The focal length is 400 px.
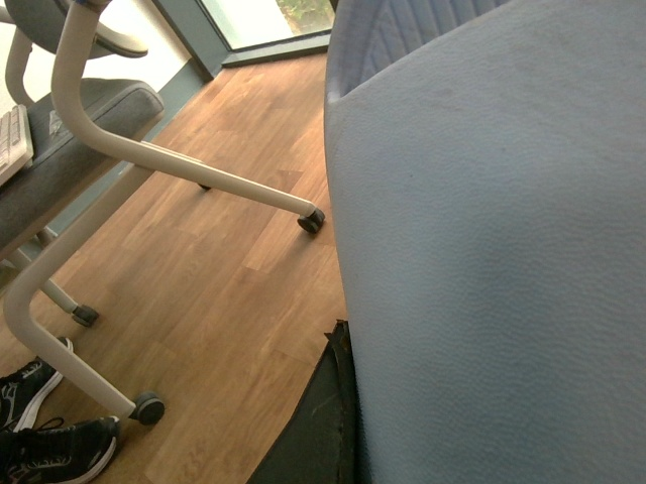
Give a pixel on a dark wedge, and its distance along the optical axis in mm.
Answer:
(318,425), 65 mm

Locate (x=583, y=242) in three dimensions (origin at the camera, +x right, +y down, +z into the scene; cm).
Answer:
(6.6, -0.1, 10.1)

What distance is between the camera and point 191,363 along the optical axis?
0.833 metres

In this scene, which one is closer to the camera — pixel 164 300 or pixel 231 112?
pixel 164 300

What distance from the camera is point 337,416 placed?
66mm

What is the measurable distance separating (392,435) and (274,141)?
111.1cm

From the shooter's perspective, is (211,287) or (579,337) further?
(211,287)

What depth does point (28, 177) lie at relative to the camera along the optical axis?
54.6 cm

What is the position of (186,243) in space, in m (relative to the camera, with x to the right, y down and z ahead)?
(-0.379, -0.010, 1.124)

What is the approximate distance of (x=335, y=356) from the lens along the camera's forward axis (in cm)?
8.0

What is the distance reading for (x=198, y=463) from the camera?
0.690m

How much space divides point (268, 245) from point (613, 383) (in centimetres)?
88.3

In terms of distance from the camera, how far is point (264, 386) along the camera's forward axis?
0.718m

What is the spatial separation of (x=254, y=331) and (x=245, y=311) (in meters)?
0.061

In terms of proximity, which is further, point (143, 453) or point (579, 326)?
point (143, 453)

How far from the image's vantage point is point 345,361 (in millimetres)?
79

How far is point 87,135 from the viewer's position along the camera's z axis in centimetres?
50.3

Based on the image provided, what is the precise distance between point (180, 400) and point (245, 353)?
6.38 inches

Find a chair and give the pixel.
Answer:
[201,175]
